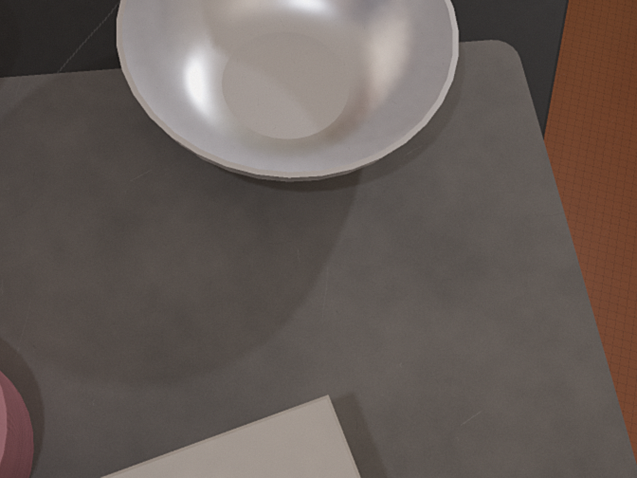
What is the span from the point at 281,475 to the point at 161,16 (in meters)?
0.268

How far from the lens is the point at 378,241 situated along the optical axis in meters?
0.454

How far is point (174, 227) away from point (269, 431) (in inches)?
6.17

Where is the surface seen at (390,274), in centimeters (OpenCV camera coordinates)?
(3.8, 1.9, 44.7)

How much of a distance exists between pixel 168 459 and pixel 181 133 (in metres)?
0.180

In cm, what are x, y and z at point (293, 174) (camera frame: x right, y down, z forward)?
(-1.2, -3.1, 40.3)

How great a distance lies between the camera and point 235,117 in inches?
18.67

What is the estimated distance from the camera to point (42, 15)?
0.499 meters

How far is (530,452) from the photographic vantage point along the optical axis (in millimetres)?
414

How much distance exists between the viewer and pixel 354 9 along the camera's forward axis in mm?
497

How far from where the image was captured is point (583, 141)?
1522 millimetres

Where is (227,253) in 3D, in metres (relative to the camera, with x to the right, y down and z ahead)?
(-0.048, 0.008, 0.445)

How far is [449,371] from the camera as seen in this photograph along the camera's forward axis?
427mm

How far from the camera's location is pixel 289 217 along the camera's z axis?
0.456 metres

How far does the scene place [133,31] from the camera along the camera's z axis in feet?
1.453
